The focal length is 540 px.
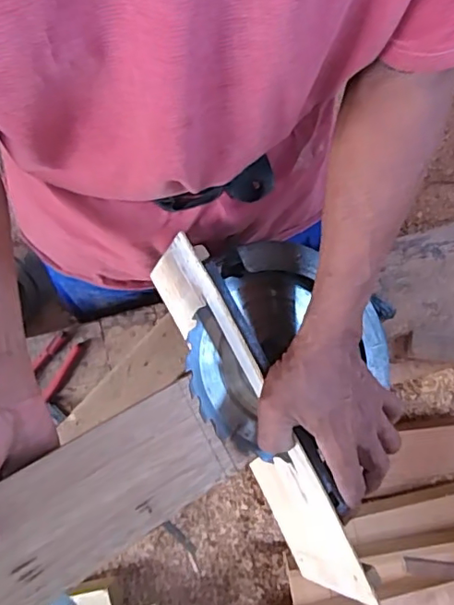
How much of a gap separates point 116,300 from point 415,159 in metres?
0.506

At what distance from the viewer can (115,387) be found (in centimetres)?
64.8

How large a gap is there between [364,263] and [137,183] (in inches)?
7.09

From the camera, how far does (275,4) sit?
0.246 m

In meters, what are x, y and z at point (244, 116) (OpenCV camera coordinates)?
(0.012, -0.119, 0.337)

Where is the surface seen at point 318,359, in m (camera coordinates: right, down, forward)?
(0.072, 0.042, 0.428)

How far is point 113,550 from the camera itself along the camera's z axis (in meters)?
0.413

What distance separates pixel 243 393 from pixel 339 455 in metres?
0.094

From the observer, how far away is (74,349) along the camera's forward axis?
69.5 cm

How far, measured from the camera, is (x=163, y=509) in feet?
1.417

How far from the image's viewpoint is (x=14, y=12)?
0.229 metres

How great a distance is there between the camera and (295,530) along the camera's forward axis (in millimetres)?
529

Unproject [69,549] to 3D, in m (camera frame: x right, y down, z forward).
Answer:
(-0.111, 0.173, 0.400)

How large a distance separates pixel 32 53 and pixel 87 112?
7.4 centimetres

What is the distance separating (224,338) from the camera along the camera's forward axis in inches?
18.97

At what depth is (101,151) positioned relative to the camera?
36.9 cm
